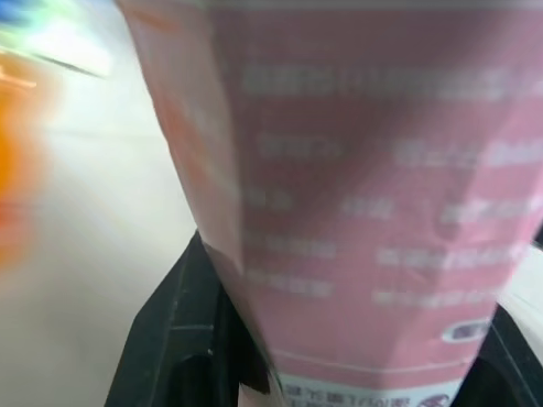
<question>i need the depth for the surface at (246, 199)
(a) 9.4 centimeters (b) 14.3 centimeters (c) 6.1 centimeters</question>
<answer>(c)</answer>
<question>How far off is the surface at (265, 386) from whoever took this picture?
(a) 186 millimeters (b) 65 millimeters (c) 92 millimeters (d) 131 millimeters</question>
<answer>(b)</answer>
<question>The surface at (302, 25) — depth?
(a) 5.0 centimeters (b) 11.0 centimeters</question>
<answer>(a)</answer>
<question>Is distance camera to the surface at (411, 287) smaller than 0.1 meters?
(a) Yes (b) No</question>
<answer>(a)</answer>
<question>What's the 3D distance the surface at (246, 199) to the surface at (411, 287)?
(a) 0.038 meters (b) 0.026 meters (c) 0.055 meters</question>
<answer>(b)</answer>
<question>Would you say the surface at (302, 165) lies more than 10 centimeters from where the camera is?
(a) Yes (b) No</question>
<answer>(b)</answer>
